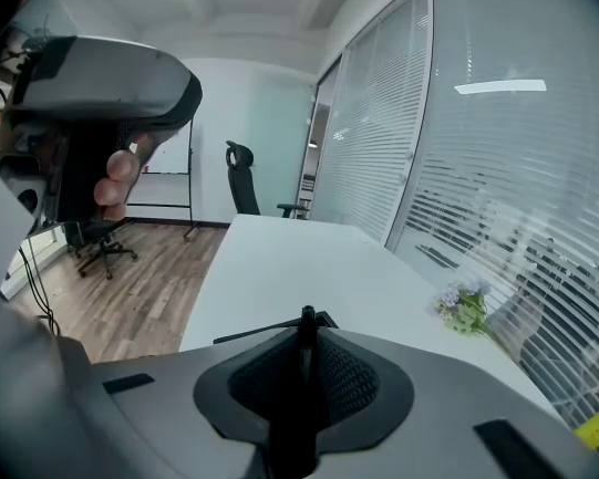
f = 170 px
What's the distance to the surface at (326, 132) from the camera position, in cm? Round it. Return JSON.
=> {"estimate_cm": 135}
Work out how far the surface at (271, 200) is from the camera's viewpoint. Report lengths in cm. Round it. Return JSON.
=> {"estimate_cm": 237}
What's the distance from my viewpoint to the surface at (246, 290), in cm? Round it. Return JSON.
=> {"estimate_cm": 30}
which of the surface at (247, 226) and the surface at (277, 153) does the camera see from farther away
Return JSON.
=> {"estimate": "surface at (277, 153)"}
